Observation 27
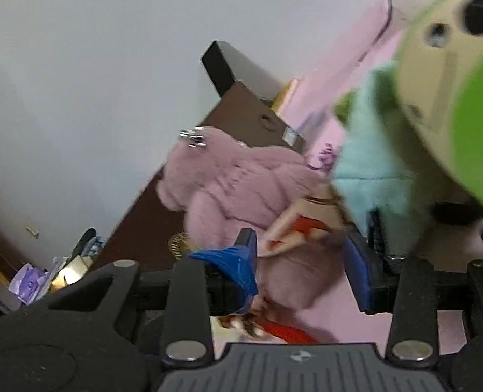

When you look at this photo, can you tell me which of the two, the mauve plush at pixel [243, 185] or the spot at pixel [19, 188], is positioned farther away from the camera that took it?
The spot at pixel [19, 188].

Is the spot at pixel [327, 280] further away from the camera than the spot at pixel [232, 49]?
No.

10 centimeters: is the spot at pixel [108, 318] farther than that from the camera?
No.

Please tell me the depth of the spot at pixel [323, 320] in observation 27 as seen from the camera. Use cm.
19.3 centimeters.

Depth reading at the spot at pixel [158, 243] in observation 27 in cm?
33.9 centimeters.

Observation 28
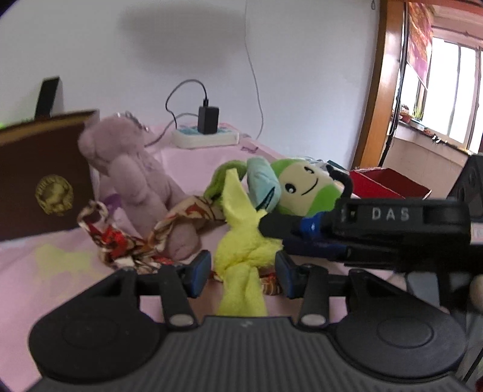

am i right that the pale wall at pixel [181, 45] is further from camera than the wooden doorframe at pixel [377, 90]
No.

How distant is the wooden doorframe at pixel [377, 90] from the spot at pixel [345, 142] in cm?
41.2 centimeters.

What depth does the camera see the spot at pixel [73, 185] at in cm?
17.1 centimeters.

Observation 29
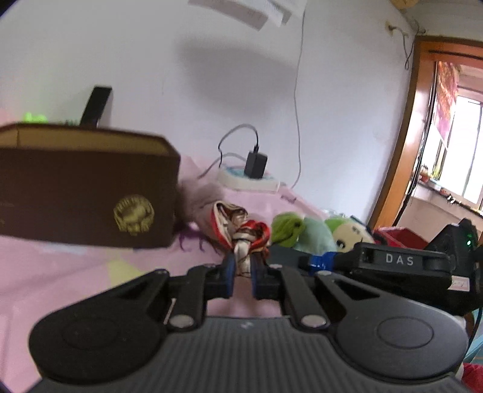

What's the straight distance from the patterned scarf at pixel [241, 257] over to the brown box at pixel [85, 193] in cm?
16.4 centimeters.

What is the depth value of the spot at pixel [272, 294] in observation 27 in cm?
20.9 centimeters.

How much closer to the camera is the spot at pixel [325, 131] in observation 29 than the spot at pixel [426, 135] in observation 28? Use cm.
63.8 centimeters.

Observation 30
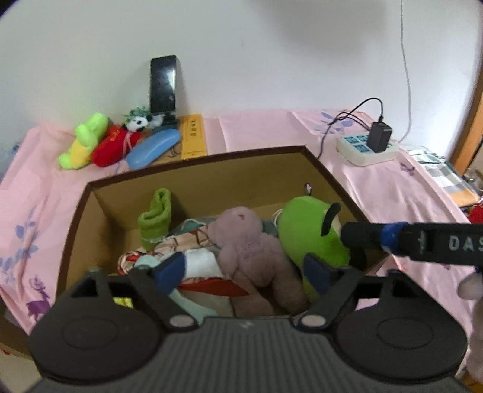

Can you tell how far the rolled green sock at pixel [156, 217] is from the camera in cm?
27.0 centimeters.

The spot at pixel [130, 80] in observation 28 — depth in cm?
58.7 centimeters.

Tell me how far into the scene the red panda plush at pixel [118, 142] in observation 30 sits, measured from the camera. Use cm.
46.6 centimeters.

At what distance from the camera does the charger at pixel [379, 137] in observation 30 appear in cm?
42.1 centimeters.

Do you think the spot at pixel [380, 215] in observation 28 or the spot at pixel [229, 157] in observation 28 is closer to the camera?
The spot at pixel [380, 215] in observation 28.

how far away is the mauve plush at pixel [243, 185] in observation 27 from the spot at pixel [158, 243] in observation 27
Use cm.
13.4 centimeters.

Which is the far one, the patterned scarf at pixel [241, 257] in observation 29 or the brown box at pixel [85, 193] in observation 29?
The brown box.

